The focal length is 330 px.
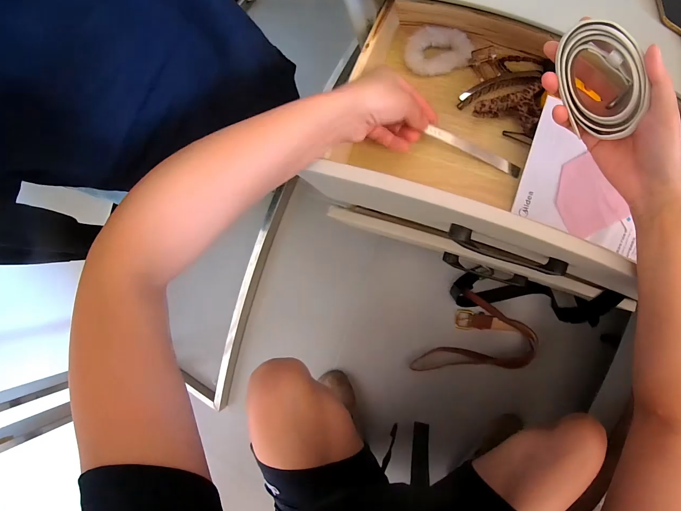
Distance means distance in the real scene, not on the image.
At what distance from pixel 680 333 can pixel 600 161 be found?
0.511 ft

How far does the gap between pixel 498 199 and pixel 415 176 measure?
0.312 feet

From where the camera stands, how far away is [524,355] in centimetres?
57.8

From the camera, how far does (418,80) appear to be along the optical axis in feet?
1.117

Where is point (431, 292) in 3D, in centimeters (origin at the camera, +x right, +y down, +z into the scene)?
(18.5, 7.6, 65.0)

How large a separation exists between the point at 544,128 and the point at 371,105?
184 millimetres

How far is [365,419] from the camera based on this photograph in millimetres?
657

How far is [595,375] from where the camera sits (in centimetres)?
53.8

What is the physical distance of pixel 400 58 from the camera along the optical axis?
340 millimetres

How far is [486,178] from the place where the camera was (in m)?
0.326

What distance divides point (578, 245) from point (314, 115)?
0.227 metres

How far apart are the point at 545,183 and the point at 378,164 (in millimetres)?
185

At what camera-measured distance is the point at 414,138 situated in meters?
0.320

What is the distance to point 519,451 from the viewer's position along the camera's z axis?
0.341 meters

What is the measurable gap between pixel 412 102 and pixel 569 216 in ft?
0.678

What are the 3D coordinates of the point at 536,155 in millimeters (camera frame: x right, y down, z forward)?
(199, -109, 286)

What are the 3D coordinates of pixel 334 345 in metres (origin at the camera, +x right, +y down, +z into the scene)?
(-0.018, 0.196, 0.703)

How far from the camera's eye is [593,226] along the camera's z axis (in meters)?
0.277
